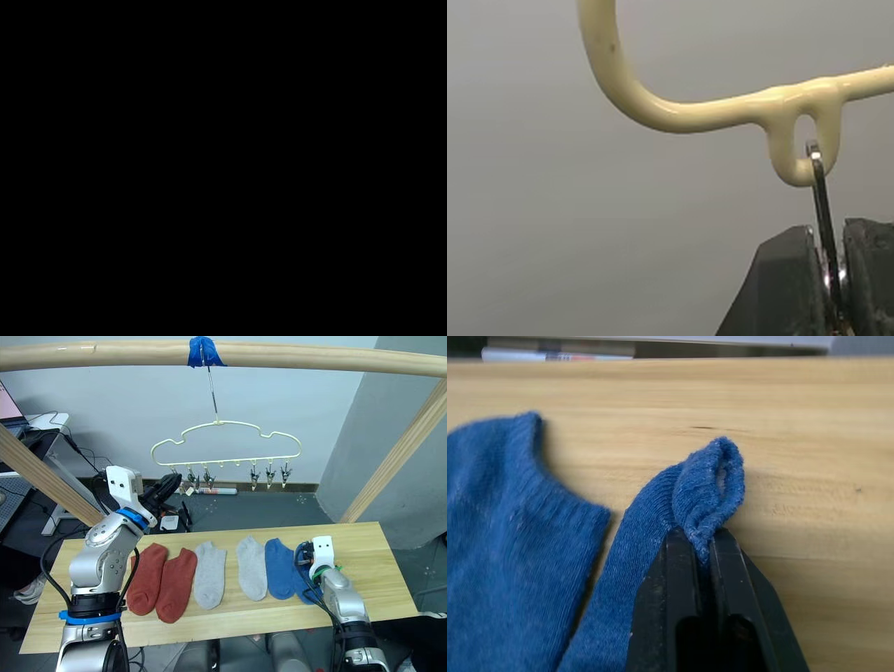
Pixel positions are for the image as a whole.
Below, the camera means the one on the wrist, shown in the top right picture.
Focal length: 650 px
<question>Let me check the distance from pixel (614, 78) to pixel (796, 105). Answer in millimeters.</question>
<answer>approx 31 mm</answer>
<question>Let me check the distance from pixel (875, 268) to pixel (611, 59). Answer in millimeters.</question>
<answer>approx 52 mm</answer>
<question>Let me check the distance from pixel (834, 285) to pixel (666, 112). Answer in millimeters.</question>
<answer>approx 40 mm</answer>
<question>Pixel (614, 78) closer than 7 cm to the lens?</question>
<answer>no</answer>
